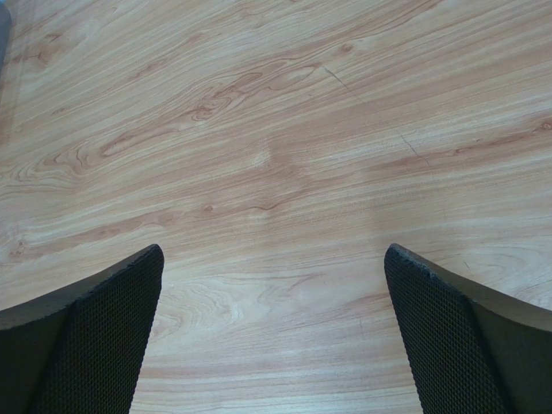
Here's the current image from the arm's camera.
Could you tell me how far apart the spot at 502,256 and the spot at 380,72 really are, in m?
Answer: 0.162
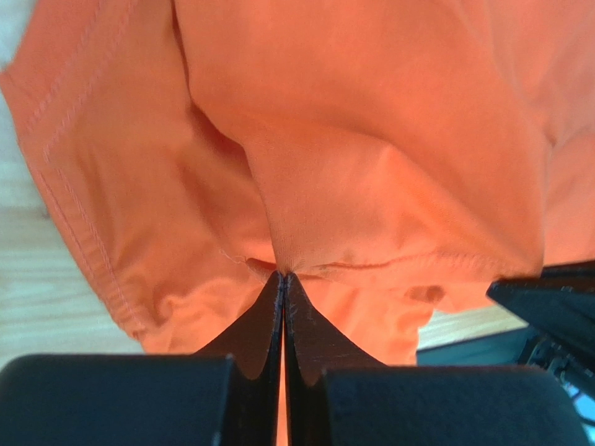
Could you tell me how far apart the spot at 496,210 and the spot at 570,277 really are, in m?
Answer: 0.044
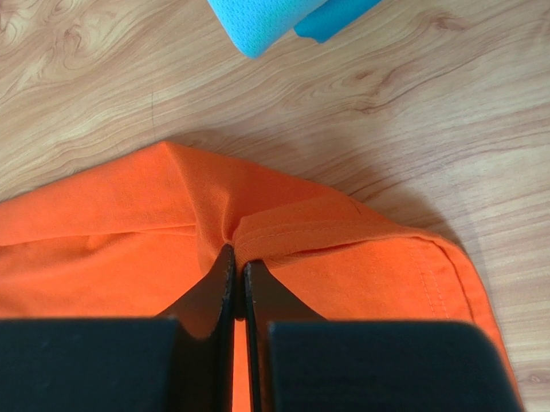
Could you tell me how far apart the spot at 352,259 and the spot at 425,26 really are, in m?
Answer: 0.111
